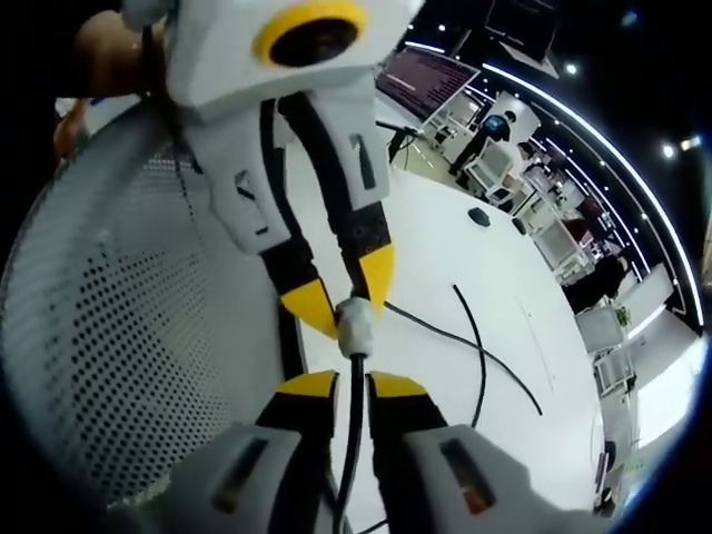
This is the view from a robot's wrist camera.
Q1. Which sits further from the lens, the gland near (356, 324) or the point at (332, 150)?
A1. The gland near (356, 324)

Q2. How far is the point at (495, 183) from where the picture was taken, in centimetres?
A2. Approx. 202.7 centimetres

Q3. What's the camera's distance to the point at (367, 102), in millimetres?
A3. Approx. 74 millimetres

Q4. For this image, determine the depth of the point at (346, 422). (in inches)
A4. Approx. 8.4 inches

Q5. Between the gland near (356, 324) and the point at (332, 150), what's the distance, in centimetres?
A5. Approx. 8.3 centimetres

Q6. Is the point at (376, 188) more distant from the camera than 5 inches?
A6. No

